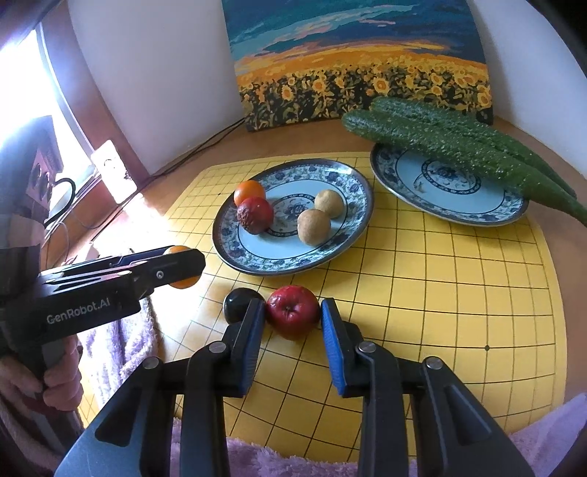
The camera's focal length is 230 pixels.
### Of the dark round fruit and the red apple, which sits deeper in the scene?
The dark round fruit.

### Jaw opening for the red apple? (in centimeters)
2.8 centimetres.

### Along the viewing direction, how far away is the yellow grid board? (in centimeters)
12.9 centimetres.

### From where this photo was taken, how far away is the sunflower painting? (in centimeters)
27.8 centimetres.

